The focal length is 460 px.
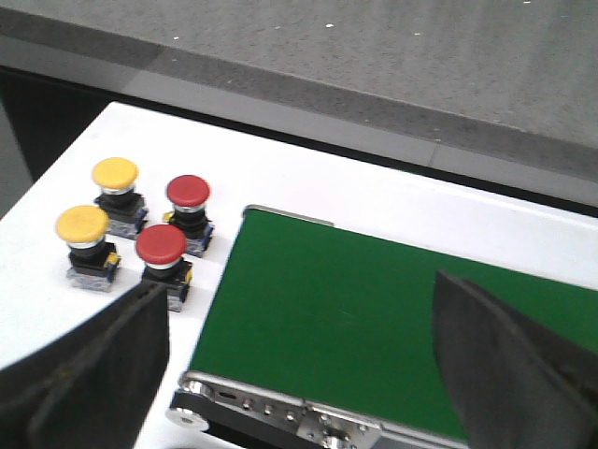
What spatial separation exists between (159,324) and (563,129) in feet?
1.710

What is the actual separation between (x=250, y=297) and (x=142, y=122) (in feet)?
1.089

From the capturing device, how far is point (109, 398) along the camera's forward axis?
0.273 feet

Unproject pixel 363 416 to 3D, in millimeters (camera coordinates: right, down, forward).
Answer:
(40, 134, 290)

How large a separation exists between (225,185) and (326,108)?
0.147 metres

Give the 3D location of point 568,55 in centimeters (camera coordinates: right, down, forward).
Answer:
(37.6, -20.7, 64.7)

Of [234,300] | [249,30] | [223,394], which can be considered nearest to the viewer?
[223,394]

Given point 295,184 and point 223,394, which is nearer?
point 223,394

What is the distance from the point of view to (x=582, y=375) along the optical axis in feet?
0.228

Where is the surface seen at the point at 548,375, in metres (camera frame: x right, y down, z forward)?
(0.039, 0.027, 0.072)

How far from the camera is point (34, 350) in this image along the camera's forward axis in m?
0.358

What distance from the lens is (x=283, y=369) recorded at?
30.2cm

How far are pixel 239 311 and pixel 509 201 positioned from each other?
1.246 ft

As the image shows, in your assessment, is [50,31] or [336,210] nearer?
[336,210]

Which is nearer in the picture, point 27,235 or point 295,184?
point 27,235

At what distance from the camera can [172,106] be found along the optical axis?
0.589 meters

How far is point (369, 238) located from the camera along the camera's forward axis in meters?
0.393

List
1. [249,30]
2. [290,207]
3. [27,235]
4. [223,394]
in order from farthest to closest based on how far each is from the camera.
[249,30], [290,207], [27,235], [223,394]

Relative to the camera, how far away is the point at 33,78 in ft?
1.989

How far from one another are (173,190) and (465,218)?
12.85 inches

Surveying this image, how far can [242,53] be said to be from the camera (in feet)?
1.743

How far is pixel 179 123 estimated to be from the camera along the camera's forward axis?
22.82 inches

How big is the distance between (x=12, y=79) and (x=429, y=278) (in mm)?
591
